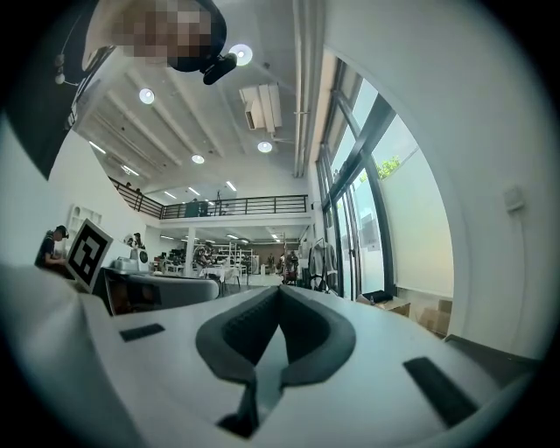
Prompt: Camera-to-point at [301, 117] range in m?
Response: 3.1

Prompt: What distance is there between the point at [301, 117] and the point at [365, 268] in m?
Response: 4.0

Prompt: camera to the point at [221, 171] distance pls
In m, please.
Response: 5.5

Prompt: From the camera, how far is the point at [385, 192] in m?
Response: 1.3

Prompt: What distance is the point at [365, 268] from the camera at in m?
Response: 1.7

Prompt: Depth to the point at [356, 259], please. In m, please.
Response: 2.0

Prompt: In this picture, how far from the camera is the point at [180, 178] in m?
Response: 5.4

